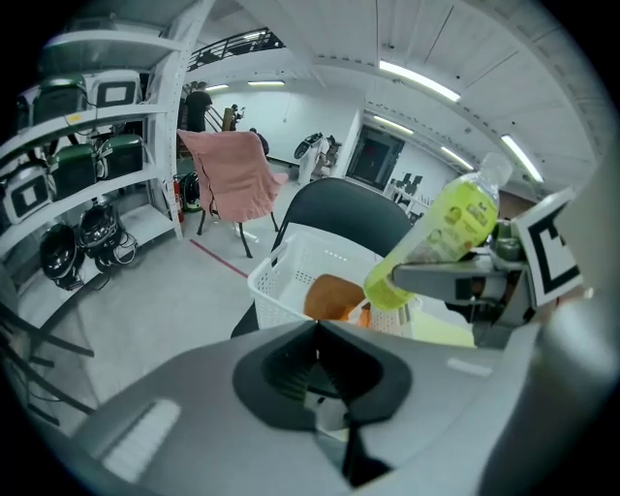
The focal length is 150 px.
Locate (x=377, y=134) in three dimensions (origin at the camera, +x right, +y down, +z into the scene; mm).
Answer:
(2405, -4419, 4549)

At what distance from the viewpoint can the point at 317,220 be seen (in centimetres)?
47.6

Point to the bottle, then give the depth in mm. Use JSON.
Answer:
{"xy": [442, 232], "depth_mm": 108}

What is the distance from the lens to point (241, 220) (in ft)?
3.02

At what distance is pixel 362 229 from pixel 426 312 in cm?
136.2

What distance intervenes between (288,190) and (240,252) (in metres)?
1.96

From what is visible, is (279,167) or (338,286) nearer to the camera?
(338,286)

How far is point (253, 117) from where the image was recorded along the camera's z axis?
340.4cm

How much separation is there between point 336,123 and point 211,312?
4.48 metres

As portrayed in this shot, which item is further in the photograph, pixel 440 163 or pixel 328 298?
pixel 440 163

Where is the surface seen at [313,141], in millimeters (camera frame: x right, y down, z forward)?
(-37, -2366, 2827)

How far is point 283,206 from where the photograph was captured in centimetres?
208.5

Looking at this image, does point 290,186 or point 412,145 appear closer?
point 290,186

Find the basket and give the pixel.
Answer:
[291,276]

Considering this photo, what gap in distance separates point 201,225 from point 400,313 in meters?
1.45

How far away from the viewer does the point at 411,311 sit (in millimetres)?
290

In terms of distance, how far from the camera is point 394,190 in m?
4.54

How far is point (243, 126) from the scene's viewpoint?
11.685 feet

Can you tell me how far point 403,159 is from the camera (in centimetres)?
450.2
